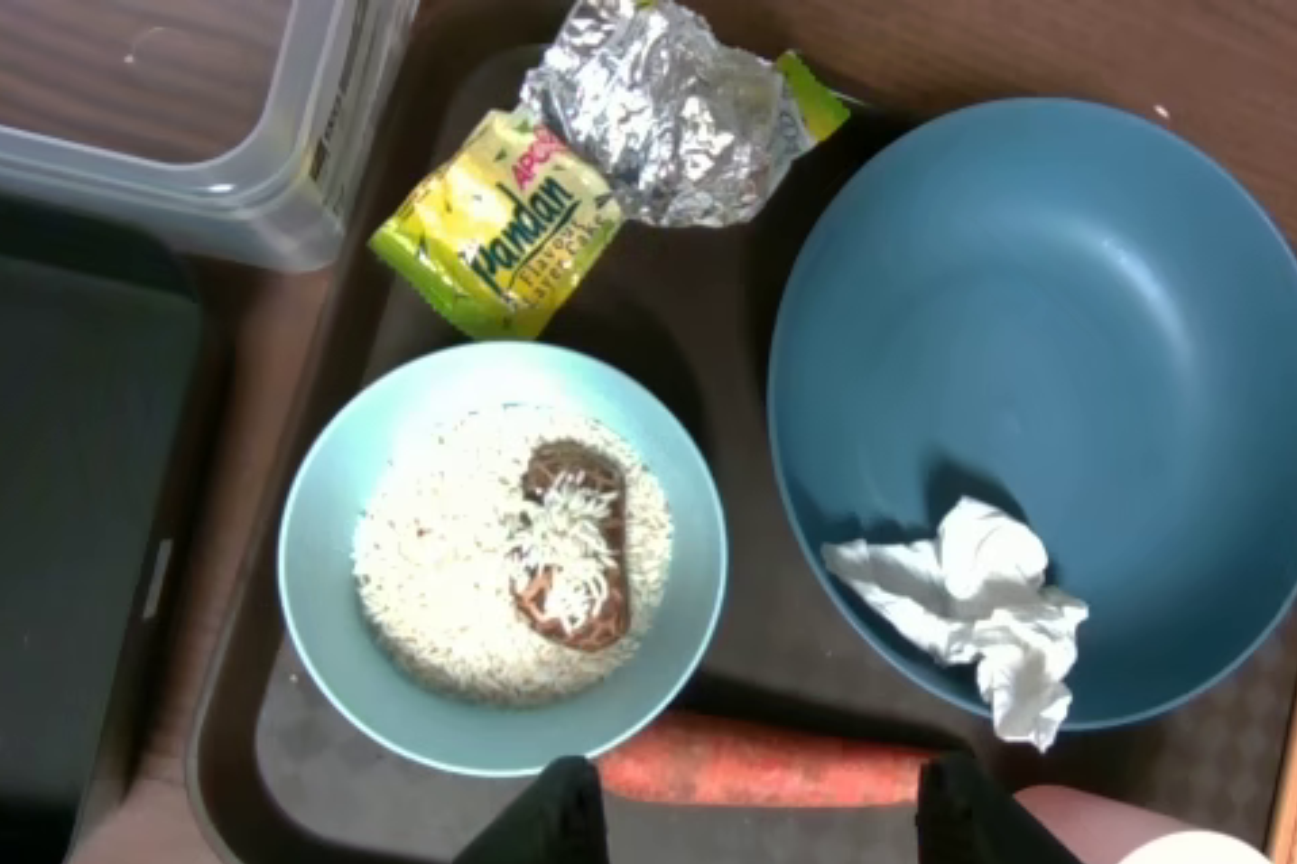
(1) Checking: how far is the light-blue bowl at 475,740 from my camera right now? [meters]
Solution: 0.251
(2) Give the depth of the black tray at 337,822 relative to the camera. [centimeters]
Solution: 27.4
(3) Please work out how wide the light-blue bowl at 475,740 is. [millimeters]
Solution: 121
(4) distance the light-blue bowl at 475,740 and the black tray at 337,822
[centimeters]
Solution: 6.5
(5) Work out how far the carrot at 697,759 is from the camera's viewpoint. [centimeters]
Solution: 26.9
